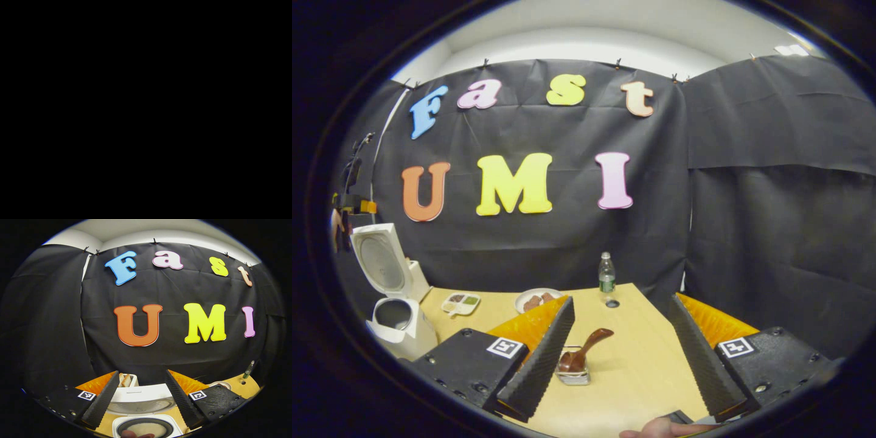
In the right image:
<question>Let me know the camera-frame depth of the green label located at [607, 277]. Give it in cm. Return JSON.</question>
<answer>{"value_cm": 66.5}</answer>
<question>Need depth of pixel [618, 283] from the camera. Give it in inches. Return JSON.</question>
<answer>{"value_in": 38.1}</answer>
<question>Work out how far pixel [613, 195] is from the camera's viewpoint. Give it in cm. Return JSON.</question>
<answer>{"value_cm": 92.4}</answer>
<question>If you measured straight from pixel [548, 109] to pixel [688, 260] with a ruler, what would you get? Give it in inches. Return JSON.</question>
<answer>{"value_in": 48.7}</answer>
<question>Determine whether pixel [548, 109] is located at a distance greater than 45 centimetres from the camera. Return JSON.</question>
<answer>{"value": true}</answer>
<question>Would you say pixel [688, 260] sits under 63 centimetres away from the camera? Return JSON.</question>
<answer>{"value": false}</answer>
